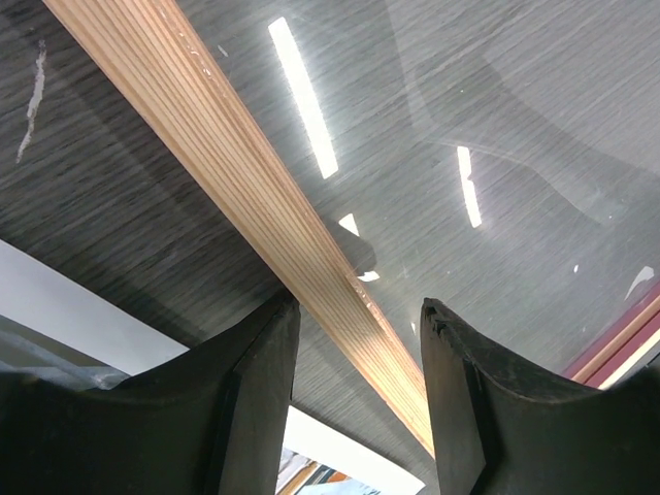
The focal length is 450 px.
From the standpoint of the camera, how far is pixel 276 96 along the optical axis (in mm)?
121

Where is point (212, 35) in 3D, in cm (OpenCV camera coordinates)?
(-2.8, -5.0, 10.8)

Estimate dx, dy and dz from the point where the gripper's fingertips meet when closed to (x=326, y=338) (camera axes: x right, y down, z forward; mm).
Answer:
(-10, 16, 23)

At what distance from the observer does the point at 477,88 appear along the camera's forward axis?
0.150 metres

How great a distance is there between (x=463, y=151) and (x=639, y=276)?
20.1 cm

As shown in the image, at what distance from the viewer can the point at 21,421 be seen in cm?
3.8

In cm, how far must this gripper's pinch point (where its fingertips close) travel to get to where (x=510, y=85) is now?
9.6

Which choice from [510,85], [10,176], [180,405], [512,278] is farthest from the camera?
[512,278]

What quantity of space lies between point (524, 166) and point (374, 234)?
7.3 centimetres

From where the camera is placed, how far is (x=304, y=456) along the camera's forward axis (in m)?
0.191

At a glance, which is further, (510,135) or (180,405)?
(510,135)

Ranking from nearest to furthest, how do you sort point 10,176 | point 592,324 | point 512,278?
point 10,176
point 512,278
point 592,324

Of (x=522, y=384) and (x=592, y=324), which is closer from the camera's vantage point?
(x=522, y=384)

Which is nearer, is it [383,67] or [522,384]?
[522,384]

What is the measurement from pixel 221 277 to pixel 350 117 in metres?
0.062

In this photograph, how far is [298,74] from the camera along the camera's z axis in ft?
0.397

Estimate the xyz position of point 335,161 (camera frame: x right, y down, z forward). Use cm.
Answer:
(0.2, -2.7, 13.8)

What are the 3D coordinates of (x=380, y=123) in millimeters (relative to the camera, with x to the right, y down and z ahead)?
(16, -39, 139)

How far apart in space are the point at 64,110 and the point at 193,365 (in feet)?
0.210

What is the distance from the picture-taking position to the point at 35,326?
0.386 feet

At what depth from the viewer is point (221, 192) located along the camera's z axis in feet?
0.351

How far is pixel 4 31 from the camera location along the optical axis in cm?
9.2

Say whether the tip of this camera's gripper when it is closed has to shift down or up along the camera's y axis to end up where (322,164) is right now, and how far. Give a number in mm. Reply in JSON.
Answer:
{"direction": "up", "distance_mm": 44}

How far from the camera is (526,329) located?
238mm

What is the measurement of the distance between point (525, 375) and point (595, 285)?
21.7cm

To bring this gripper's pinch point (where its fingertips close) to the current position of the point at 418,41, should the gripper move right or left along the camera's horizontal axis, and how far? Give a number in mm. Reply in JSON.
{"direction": "right", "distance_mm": 18}

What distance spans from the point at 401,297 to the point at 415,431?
6.2cm
